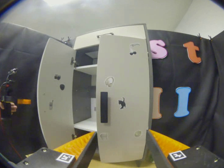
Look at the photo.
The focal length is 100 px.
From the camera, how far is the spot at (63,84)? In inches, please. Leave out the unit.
22.4
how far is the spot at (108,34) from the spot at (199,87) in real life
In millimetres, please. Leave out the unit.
975
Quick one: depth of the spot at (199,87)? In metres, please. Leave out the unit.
0.664
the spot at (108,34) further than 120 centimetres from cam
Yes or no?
no
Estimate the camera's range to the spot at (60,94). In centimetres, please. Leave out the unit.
54.4
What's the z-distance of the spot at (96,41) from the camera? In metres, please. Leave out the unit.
0.626
